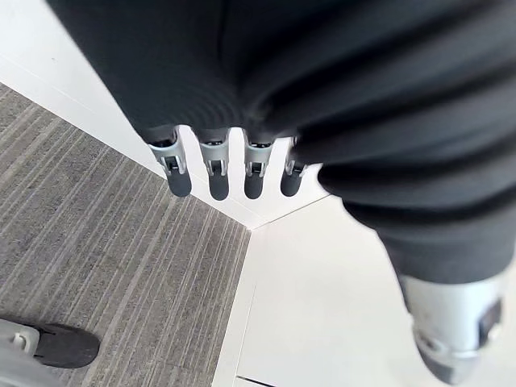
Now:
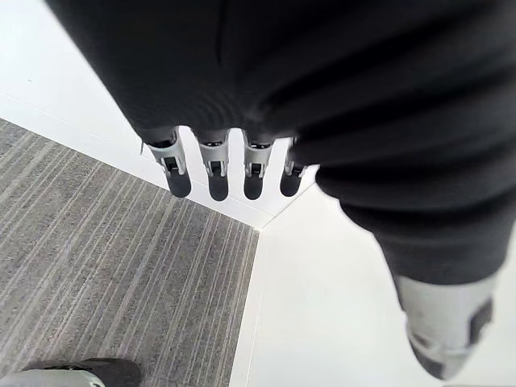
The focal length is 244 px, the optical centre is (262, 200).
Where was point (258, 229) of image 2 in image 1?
[250, 229]
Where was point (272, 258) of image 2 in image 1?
[266, 261]
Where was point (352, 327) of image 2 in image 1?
[347, 337]
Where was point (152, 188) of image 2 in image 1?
[158, 179]
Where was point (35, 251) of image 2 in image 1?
[43, 235]
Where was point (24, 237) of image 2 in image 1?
[31, 219]
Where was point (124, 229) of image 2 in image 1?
[130, 219]
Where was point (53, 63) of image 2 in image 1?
hidden
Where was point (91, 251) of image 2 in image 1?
[98, 239]
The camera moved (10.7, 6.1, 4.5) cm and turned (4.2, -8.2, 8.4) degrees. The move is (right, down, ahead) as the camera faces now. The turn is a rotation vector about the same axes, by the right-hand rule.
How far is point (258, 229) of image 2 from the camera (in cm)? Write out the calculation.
In image 1: (250, 229)
Lens distortion: small
Without the rotation = (250, 229) rotated by (-4.2, 8.2, -8.4) degrees = (291, 246)
Parallax in x = 291 - 258 = 33 px
Pixels from centre = 291 - 262 = 29 px
Depth = (focal length × move right - pixels from centre × move ahead) / parallax = (244 × 10.7 - 29 × 4.5) / 33 = (2610.8 - 130.5) / 33 = 2480.3 / 33 = 75.2 cm
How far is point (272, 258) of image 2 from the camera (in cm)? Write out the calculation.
In image 1: (266, 261)
Lens distortion: small
Without the rotation = (266, 261) rotated by (-4.2, 8.2, -8.4) degrees = (312, 278)
Parallax in x = 312 - 272 = 40 px
Pixels from centre = 312 - 262 = 50 px
Depth = (focal length × move right - pixels from centre × move ahead) / parallax = (244 × 10.7 - 50 × 4.5) / 40 = (2610.8 - 225) / 40 = 2385.8 / 40 = 59.6 cm
